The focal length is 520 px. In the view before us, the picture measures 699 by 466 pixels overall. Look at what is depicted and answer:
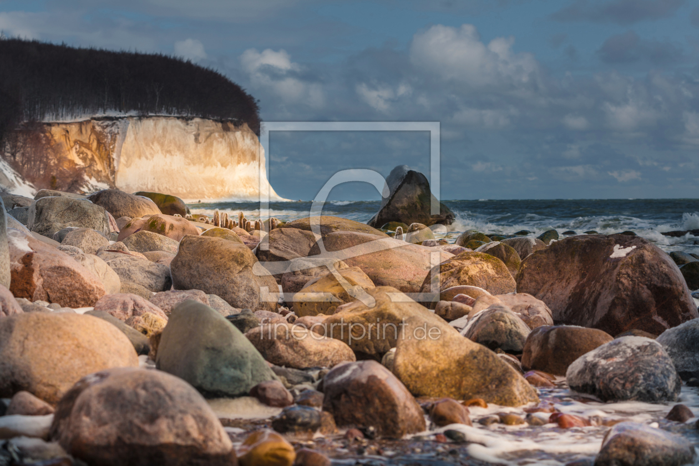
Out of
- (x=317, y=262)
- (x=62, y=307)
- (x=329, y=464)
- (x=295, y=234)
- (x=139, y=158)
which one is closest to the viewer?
(x=329, y=464)

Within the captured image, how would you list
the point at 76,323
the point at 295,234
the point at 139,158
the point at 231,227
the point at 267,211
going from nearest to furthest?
the point at 76,323
the point at 295,234
the point at 231,227
the point at 267,211
the point at 139,158

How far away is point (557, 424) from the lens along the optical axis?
3066 mm

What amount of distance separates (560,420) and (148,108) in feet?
148

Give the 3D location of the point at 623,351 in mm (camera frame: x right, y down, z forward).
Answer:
(1959, 847, 3709)

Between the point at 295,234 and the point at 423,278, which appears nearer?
the point at 423,278

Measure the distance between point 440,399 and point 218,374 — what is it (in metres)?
1.44

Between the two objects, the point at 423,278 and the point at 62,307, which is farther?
the point at 423,278

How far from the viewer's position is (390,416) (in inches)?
113

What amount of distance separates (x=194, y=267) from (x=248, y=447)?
3971 mm

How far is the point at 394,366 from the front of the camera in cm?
364

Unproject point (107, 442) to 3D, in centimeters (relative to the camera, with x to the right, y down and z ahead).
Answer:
(-100, 86, 214)

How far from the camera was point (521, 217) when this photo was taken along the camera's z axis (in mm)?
25609

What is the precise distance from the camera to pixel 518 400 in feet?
11.2

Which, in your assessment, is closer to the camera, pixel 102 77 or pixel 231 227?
pixel 231 227

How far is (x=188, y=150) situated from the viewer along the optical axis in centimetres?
4412

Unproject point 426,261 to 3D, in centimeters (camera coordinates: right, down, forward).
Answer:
(111, 40, 748)

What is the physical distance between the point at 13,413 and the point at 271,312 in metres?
3.17

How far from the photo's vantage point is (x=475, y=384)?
137 inches

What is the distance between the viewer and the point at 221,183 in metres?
45.7

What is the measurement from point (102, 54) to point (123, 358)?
156ft

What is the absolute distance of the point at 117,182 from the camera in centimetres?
4047

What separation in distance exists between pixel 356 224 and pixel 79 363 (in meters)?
6.54
